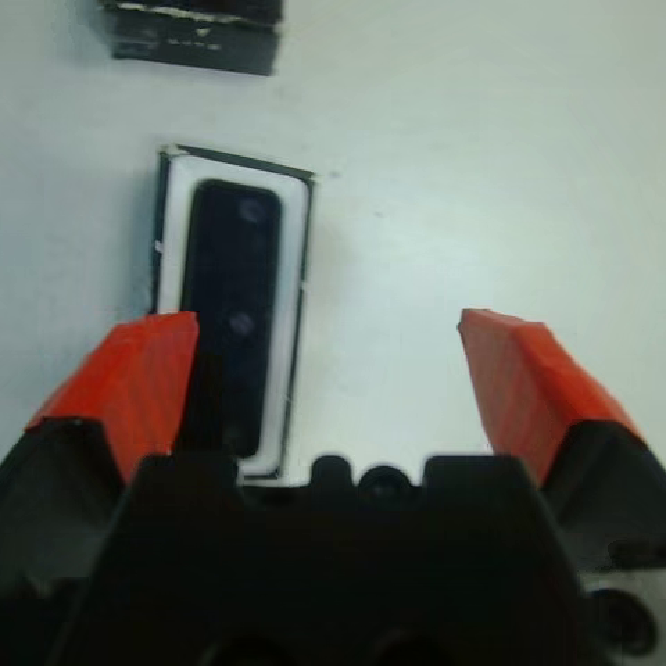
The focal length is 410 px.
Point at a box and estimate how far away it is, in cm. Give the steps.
Position in the image: (232, 35)
Edge pixels: (113, 37), (278, 37)
Apparent span = 278 - 113 = 165 px
Actual span: about 5.1 cm
Distance from the camera = focal length * actual span / apparent span = 410 * 5.1 / 165 = 12.7 cm
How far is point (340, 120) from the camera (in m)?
0.161
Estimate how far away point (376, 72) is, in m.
0.163
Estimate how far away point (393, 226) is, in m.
0.171
